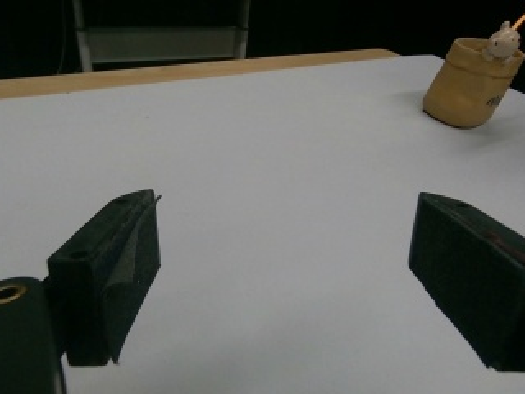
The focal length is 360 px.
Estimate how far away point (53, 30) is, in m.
1.504
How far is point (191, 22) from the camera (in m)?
1.686
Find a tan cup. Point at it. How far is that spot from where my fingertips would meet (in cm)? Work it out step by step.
Where the fingertips would meet: at (279, 220), depth ≈ 11.4 cm
Tan cup: at (473, 79), depth ≈ 36.9 cm
Ahead = object depth − fingertip depth = 36.9 − 11.4 = 25.5 cm
Right of the fingertips ≈ 22.4 cm
Down from the fingertips ≈ -13.0 cm
Distance = √(ahead² + right² + down²) = √(25.5² + 22.4² + (-13.0)²) = 36.3 cm
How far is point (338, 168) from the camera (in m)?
0.309
